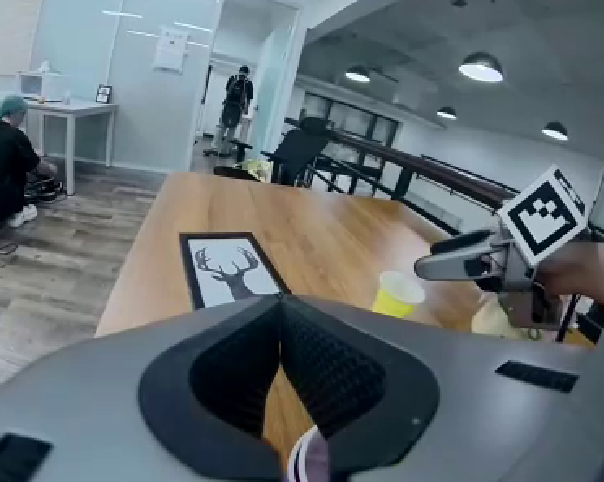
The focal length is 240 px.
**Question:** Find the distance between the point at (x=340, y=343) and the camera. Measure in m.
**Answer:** About 0.082 metres.

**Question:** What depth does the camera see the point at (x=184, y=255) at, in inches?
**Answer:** About 15.6 inches.

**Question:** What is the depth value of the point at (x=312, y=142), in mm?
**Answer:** About 1956 millimetres.

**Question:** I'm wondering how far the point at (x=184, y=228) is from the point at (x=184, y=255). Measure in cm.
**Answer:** About 11.0 centimetres.

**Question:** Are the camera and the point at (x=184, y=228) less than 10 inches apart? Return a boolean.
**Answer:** False

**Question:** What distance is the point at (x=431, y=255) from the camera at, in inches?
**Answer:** About 11.5 inches.

